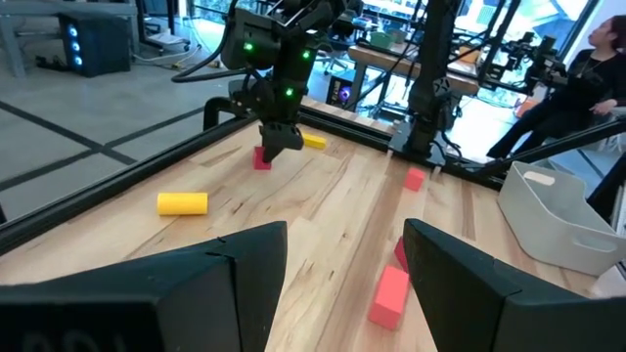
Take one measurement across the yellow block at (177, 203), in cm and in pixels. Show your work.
Actual span ≈ 6.2 cm
Edge pixels: (157, 203), (207, 203)
Span in pixels = 207 − 157 = 50 px
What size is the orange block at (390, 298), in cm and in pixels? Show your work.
Actual span ≈ 6.7 cm
Edge pixels: (381, 325), (400, 269)
Span in pixels = √((400 − 381)² + (325 − 269)²) = 59 px
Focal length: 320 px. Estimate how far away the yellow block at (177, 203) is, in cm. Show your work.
Distance from the camera = focal length × actual span ÷ span in pixels = 320 × 6.2 ÷ 50 = 39.7 cm
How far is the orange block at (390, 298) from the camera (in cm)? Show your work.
Distance from the camera = focal length × actual span ÷ span in pixels = 320 × 6.7 ÷ 59 = 36.3 cm
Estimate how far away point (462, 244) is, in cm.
8.1
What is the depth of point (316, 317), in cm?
34.0
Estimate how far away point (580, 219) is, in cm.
57.0
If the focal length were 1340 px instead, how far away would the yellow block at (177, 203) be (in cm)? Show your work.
Distance from the camera = focal length × actual span ÷ span in pixels = 1340 × 6.2 ÷ 50 = 166.2 cm
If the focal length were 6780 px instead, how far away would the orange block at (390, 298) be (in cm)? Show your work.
Distance from the camera = focal length × actual span ÷ span in pixels = 6780 × 6.7 ÷ 59 = 769.9 cm
